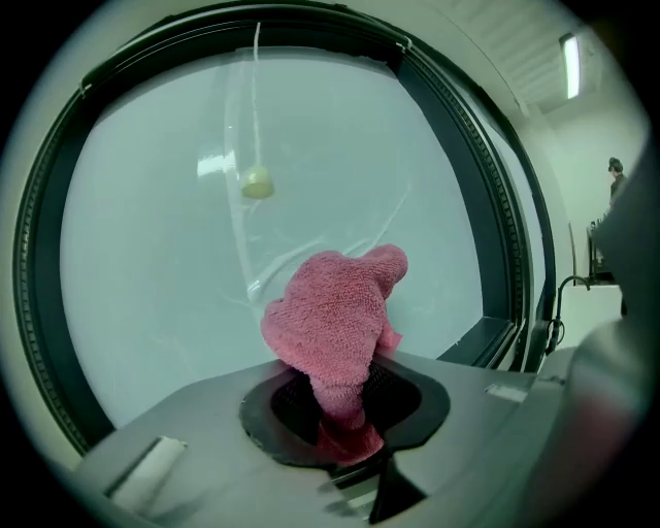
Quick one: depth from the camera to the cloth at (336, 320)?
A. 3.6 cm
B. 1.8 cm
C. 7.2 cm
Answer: C. 7.2 cm
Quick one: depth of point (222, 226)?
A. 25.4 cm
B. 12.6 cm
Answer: B. 12.6 cm
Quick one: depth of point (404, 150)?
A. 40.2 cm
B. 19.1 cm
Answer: B. 19.1 cm
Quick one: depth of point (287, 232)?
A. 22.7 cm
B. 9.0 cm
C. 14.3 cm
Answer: C. 14.3 cm
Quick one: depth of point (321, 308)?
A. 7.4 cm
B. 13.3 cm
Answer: A. 7.4 cm
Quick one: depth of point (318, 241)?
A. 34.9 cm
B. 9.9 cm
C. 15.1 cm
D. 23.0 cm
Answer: C. 15.1 cm
